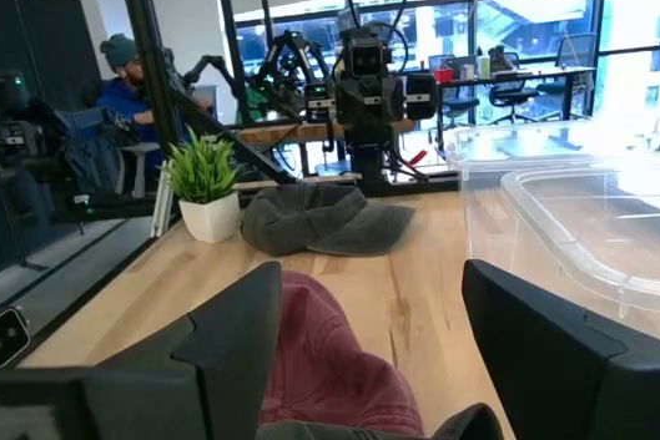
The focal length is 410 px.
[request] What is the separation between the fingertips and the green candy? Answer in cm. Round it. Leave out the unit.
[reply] not in frame
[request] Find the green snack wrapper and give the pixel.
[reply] no green snack wrapper in this image
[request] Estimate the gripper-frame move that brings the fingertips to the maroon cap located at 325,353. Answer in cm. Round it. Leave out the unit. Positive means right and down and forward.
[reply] (-2, +15, +16)
